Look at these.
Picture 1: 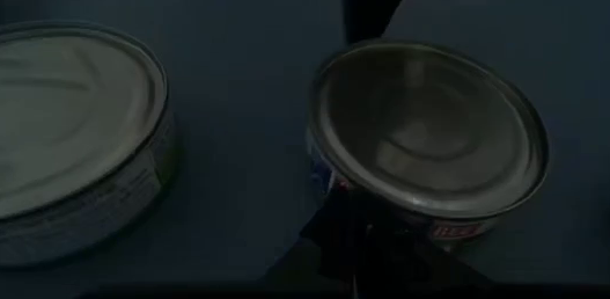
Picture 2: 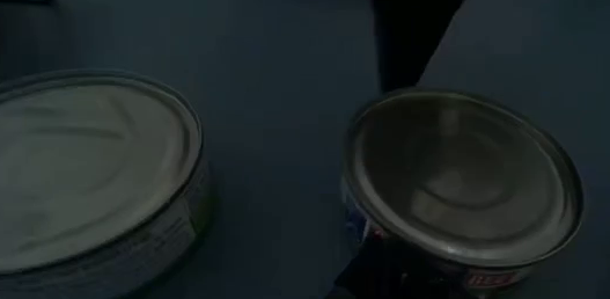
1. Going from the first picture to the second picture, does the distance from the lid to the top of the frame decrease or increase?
increase
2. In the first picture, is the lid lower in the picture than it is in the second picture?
no
